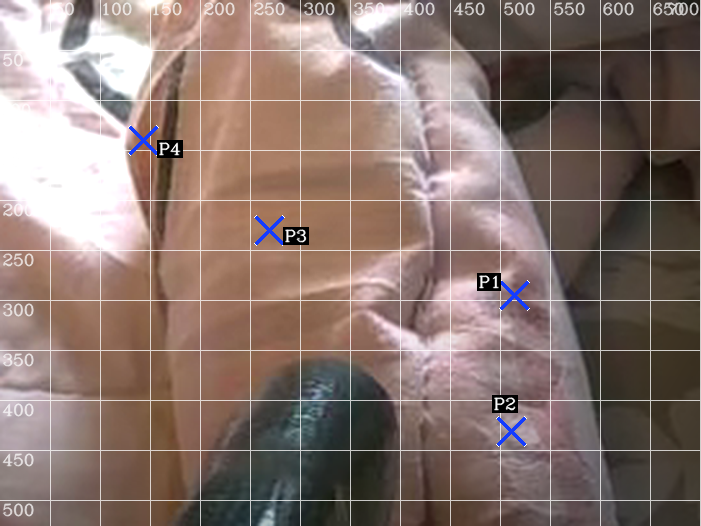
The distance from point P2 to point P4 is 5 inches.
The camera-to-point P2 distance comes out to 7 inches.
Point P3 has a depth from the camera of 8 inches.
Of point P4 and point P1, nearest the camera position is point P1.
